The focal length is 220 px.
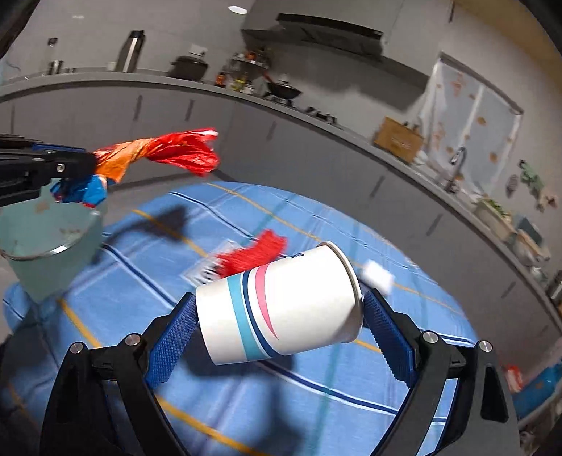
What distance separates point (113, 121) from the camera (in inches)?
34.13

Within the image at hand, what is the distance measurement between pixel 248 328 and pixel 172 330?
0.128 ft

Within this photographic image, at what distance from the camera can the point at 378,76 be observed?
4.794 ft

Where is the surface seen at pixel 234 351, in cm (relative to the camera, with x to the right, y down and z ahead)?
(-2.5, 6.6, 10.5)

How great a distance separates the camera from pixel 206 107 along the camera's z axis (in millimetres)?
1373

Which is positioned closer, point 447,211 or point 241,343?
point 241,343

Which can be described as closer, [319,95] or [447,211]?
[447,211]

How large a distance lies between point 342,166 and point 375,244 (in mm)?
1004

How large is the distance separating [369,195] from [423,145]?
2.664 feet

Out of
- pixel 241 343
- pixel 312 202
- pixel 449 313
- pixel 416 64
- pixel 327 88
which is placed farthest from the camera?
pixel 327 88

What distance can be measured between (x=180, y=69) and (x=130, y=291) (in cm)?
172.7

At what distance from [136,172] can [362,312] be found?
154.3cm

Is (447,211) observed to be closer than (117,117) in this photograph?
No

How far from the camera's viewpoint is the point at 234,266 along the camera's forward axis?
216 millimetres

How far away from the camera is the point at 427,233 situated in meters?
1.16

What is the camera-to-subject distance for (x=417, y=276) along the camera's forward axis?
1.282ft

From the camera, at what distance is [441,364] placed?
49 mm

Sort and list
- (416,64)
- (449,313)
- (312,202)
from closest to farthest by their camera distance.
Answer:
(449,313) → (312,202) → (416,64)

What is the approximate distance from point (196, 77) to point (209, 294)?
1763 mm

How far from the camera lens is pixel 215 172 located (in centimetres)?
188.9

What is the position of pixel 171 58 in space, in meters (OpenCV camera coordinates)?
(-0.902, -1.420, 1.288)

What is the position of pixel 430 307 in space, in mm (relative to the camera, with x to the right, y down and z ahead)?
(264, 138, 310)

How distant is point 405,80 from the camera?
1.36m
